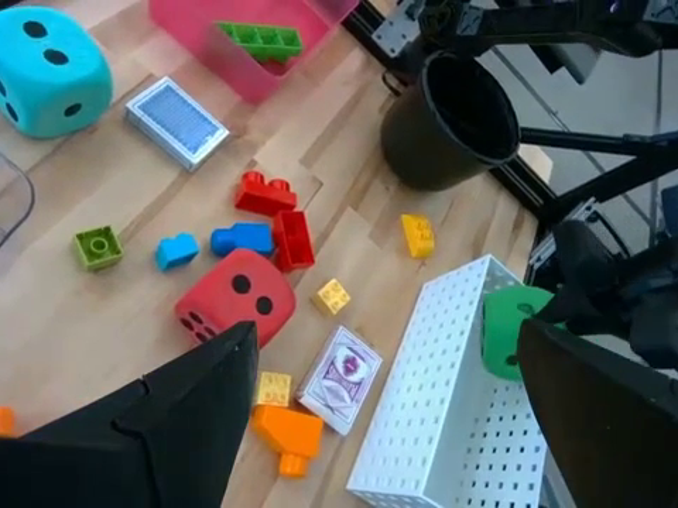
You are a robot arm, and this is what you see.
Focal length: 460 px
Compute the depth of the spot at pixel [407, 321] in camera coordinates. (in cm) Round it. 59
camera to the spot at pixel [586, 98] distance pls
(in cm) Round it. 317
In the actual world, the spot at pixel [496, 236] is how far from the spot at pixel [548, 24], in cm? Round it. 33
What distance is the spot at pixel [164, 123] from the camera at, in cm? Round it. 49
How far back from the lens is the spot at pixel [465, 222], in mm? 724
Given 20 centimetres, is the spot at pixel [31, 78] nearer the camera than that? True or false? False
